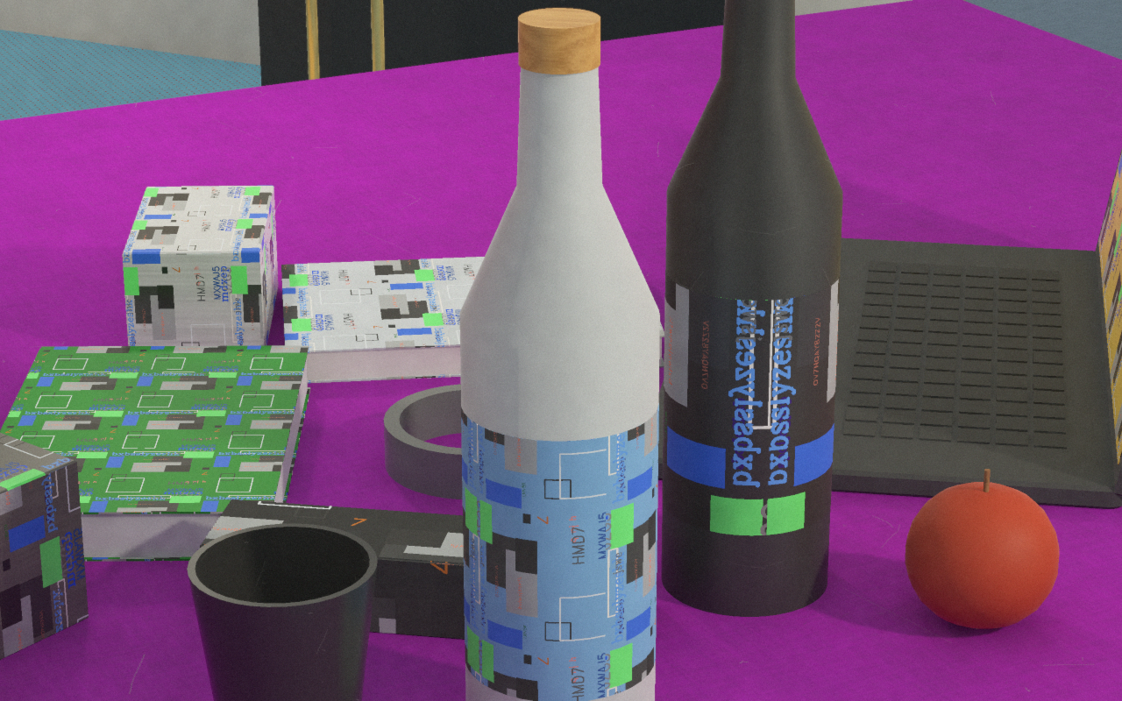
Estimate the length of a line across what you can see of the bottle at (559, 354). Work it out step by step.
True span ≈ 7.4 cm
Opposite edges: (460, 354), (658, 354)
Span in the image = 658 − 460 = 198 px
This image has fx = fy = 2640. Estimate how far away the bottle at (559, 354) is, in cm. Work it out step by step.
Depth = focal length × true span ÷ span in the image = 2640 × 7.4 ÷ 198 = 98.7 cm
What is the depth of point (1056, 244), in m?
1.64
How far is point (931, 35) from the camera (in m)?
2.11
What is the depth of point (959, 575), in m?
1.13
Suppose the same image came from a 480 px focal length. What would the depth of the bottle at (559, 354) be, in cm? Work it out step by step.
Depth = focal length × true span ÷ span in the image = 480 × 7.4 ÷ 198 = 17.9 cm
